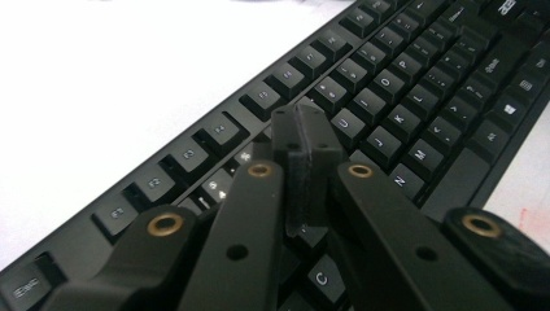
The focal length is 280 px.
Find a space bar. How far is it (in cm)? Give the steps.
Location: (455, 191)
Opposite edges: (443, 179), (469, 198)
Apparent size = √((469 - 443)² + (198 - 179)²) = 32 px
Real size ≈ 1.4 cm
Distance = focal length · real size / apparent size = 280 · 1.4 / 32 = 12.2 cm
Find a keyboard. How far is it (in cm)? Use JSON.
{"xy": [423, 73], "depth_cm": 16.2}
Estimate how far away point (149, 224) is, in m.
0.06
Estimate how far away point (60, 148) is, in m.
0.15
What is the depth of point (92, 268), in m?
0.11
